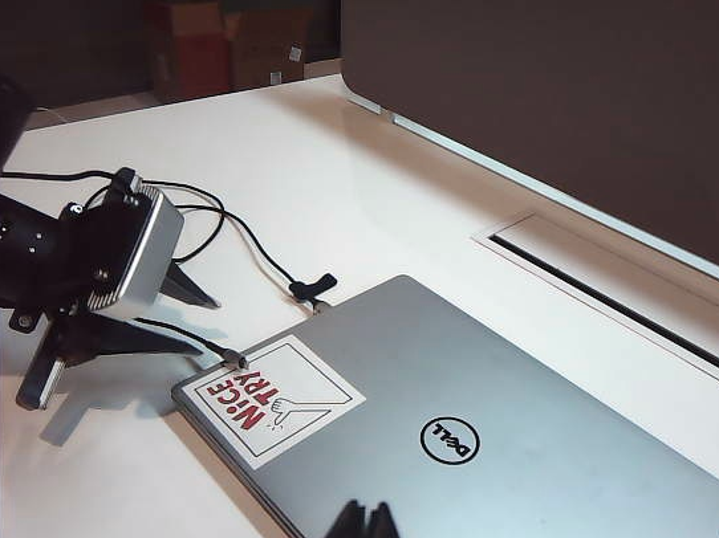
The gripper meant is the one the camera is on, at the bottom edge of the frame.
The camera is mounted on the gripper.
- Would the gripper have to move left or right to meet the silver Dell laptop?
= right
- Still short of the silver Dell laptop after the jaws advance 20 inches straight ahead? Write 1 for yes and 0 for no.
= 0
